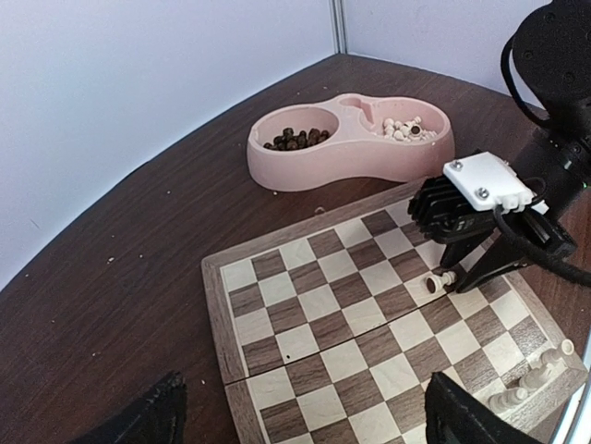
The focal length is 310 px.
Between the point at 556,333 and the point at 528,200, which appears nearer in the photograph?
the point at 528,200

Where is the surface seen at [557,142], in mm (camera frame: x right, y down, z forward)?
(171, -60, 157)

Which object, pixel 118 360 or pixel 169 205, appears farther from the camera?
pixel 169 205

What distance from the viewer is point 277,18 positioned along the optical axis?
617 millimetres

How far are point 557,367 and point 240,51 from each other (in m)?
0.745

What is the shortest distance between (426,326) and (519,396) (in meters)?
0.100

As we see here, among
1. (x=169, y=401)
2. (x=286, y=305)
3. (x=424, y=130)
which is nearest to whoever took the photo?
(x=169, y=401)

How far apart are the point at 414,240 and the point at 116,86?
540mm

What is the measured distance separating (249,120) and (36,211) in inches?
17.42

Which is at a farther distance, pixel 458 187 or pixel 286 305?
pixel 286 305

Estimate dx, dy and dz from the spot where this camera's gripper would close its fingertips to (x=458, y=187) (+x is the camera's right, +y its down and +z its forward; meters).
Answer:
(0.084, -0.078, 0.064)

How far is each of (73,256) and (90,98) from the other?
0.891 ft

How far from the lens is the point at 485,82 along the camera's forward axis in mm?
584

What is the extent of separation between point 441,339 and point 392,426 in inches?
3.21

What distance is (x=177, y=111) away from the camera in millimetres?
561

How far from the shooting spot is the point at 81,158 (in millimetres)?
452

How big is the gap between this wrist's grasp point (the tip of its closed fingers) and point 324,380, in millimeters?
145

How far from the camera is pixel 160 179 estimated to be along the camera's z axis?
1.583 feet

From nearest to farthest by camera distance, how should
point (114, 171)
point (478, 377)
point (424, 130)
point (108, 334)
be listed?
point (478, 377) → point (108, 334) → point (424, 130) → point (114, 171)

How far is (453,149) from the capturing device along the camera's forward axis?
38.9cm

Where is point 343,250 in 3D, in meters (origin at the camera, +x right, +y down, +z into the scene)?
(0.039, 0.018, 0.304)

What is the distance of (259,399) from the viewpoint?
0.220m

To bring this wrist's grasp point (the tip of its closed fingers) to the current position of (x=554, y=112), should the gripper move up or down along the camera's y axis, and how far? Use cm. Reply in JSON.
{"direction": "up", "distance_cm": 11.8}

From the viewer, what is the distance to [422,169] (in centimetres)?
37.6

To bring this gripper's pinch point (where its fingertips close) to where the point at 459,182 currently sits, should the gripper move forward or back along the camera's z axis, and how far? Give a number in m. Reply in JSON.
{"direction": "forward", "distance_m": 0.062}

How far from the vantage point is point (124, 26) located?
0.399 metres

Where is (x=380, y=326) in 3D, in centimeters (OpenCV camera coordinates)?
(6.4, 7.8, 24.7)
